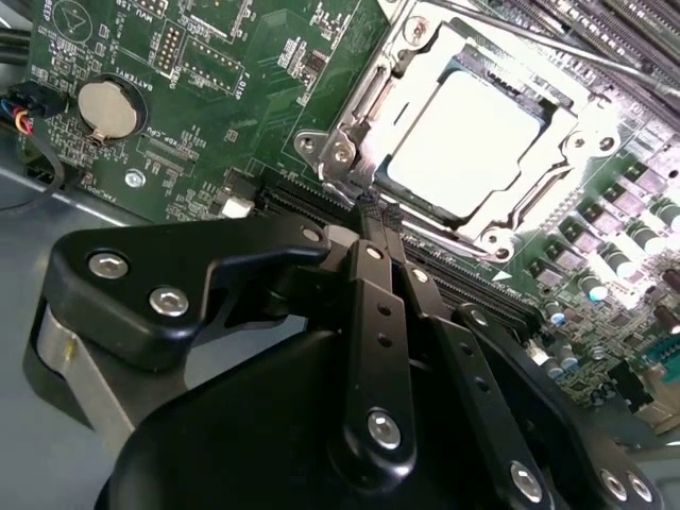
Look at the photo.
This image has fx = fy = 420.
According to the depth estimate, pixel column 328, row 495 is 5.8 cm from the camera.
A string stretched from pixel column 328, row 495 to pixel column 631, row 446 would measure 20.9 cm.
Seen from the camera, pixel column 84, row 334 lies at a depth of 6.9 cm.
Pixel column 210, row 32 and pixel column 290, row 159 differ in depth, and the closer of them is pixel column 210, row 32.
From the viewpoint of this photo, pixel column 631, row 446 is 19.9 cm away.
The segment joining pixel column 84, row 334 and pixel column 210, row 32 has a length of 10.8 cm.
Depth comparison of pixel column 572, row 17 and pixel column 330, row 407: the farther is pixel column 572, row 17.
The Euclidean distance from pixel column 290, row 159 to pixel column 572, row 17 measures 10.2 cm.
